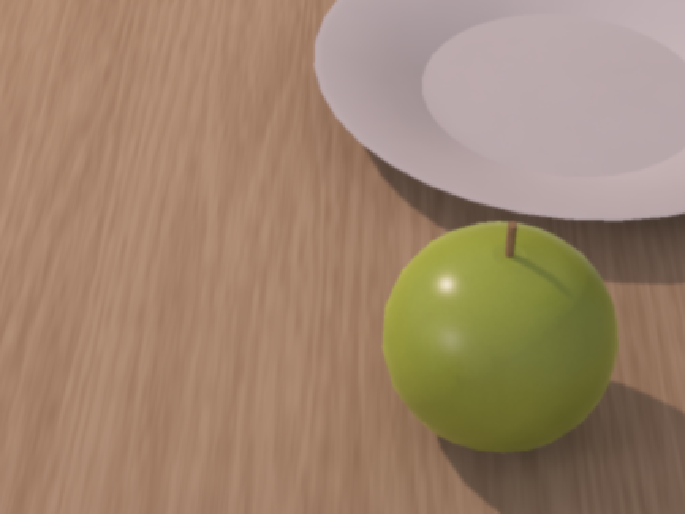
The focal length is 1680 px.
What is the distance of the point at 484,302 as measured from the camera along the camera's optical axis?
1.402ft

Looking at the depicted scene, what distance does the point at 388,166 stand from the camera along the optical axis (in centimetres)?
55.9

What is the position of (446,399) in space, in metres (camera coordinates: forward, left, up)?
(0.432, -0.027, -0.036)

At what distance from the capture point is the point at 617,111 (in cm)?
57.9

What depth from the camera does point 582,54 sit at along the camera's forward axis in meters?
0.605

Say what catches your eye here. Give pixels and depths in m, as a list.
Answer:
- plate [571,76]: 0.594 m

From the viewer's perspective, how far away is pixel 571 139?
0.566 m

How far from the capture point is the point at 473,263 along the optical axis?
0.435 m

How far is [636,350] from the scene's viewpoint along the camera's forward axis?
495 mm

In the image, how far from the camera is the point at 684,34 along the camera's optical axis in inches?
24.04
